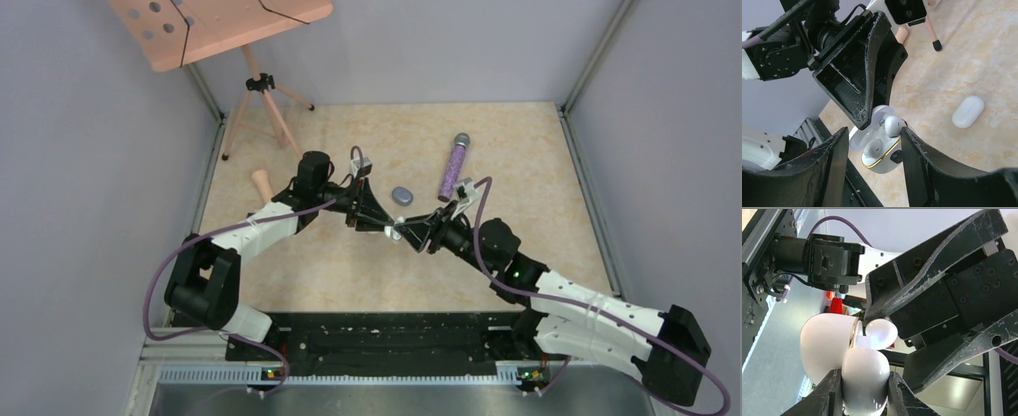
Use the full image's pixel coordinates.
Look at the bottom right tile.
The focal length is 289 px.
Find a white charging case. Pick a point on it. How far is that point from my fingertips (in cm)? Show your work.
Where the fingertips would meet: pixel (863, 378), depth ≈ 14.9 cm
White charging case: pixel (864, 388), depth ≈ 12.6 cm
Ahead = object depth − fingertip depth = 12.6 − 14.9 = -2.3 cm
Right of the fingertips ≈ 0.0 cm
Down from the fingertips ≈ 0.2 cm
Total distance = √(ahead² + right² + down²) = √((-2.3)² + 0.0² + 0.2²) = 2.3 cm
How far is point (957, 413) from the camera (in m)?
4.667
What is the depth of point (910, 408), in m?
0.094
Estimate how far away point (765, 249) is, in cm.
46.3
